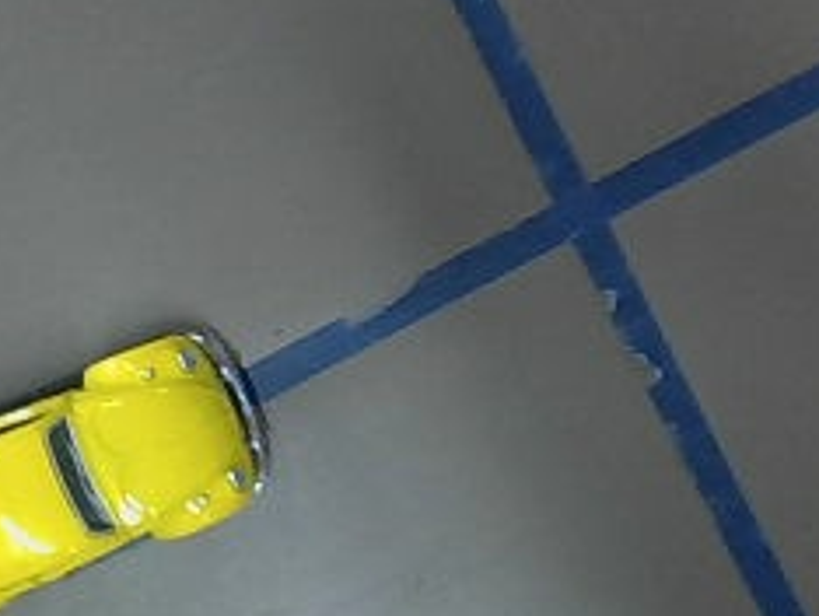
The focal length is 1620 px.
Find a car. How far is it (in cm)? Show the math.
Position in the image: (148, 449)
Edges: (16, 407), (83, 565)
Apparent size = √((83 − 16)² + (565 − 407)²) = 172 px
Physical size ≈ 4.2 cm
Depth = focal length × physical size ÷ apparent size = 1620 × 4.2 ÷ 172 = 39.6 cm
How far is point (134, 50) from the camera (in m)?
0.403
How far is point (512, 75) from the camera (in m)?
0.399
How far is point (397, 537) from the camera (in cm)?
42.4
